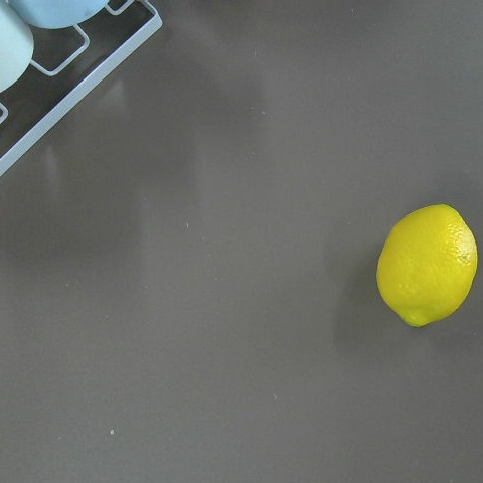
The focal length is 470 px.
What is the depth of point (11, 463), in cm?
34.6
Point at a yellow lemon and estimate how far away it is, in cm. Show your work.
Position in the image: (427, 266)
Edge pixels: (388, 305), (466, 226)
Size in the image = √((466 - 388)² + (305 - 226)²) = 111 px
True size ≈ 7.7 cm
Depth = focal length · true size / size in the image = 470 · 7.7 / 111 = 32.6 cm
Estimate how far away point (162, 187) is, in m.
0.376
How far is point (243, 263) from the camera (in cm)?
36.8
